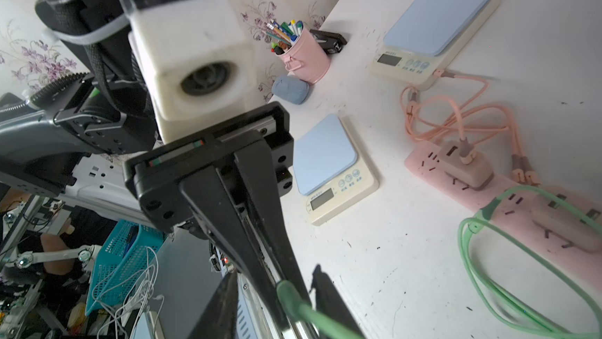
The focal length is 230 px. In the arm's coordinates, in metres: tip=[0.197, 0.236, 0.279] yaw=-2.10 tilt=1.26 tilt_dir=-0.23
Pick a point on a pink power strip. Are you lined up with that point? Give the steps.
Pink power strip: at (420, 161)
Going straight down, the gripper lands at: (285, 289)
Gap right in the image: about 0.046 m
Gap up in the image: about 0.174 m
Image right, in the arm's axes = (cos(yaw), sin(yaw)) = (cos(-2.10), sin(-2.10)) = (-0.505, -0.863)
Image up, in the arm's axes = (-sin(yaw), cos(yaw)) = (0.863, -0.505)
Move = gap right * image right + gap up * image up = 0.046 * (-0.505, -0.863) + 0.174 * (0.863, -0.505) = (0.127, -0.128) m
Goal = tip + move = (0.197, 0.236) + (0.127, -0.128) = (0.324, 0.108) m
Distance to move = sqrt(0.127^2 + (-0.128)^2) = 0.180 m
Lined up (within 0.02 m)? 0.180 >= 0.02, so no
